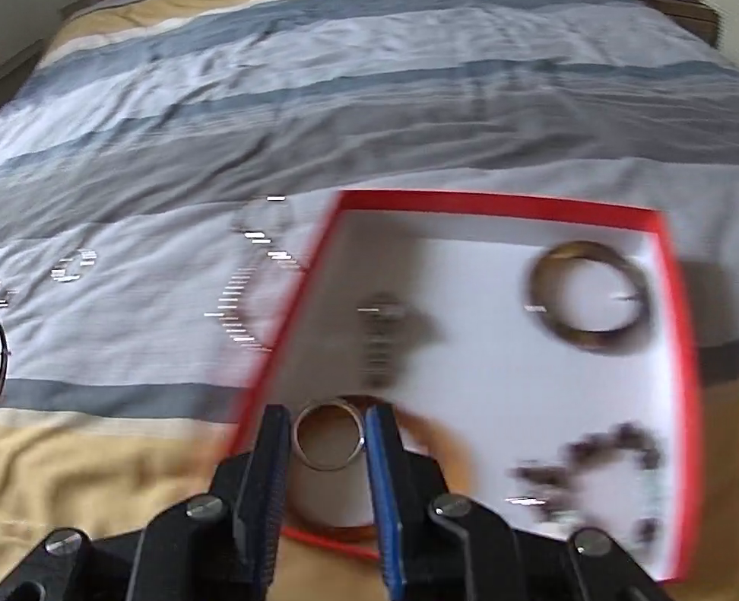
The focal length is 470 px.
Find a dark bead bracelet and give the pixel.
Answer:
(594,471)

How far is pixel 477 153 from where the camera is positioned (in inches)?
14.35

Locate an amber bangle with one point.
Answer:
[442,446]

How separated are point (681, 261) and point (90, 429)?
1.269ft

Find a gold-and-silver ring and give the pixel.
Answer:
(331,435)

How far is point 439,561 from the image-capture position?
65mm

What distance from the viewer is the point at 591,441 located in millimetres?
201

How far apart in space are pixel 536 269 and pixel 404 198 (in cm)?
9.1

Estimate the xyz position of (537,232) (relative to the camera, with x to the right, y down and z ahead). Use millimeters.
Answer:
(105, -42, 275)

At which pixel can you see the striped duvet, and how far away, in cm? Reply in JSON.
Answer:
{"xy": [335, 88], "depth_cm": 51.7}

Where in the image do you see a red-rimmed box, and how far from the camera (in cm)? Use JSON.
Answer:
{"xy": [494, 204], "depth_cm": 27.0}

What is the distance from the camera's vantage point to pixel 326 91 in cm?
51.4

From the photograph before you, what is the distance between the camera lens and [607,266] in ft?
0.864

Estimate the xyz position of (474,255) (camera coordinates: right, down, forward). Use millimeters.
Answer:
(66, -28, 287)

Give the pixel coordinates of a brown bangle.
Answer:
(590, 300)

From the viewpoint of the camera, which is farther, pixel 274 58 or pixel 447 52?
pixel 274 58

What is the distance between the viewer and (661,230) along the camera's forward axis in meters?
0.229

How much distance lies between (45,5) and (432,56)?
6.645 ft

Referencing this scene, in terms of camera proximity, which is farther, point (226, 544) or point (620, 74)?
point (620, 74)

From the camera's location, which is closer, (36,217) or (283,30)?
(36,217)

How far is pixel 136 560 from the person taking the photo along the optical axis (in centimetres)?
5.8

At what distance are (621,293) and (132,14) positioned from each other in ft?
4.970

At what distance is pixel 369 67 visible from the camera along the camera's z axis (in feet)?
1.822
